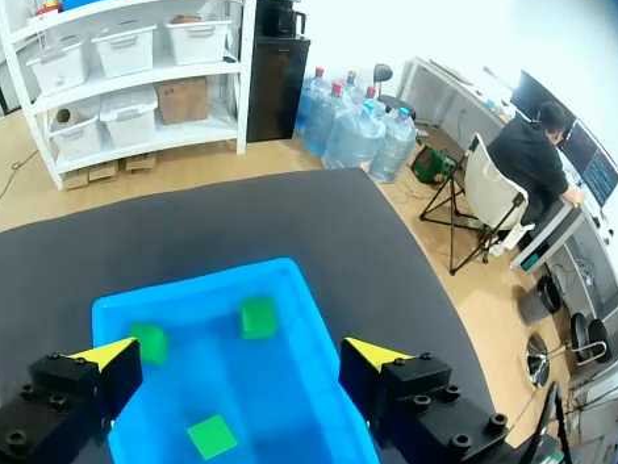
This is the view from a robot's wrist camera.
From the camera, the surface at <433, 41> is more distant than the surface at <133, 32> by 1.0 meters.
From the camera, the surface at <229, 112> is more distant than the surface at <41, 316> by 1.4 meters.
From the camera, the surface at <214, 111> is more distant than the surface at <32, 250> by 1.3 meters.
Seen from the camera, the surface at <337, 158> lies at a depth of 1.6 meters.
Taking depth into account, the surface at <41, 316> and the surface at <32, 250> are 0.1 meters apart.
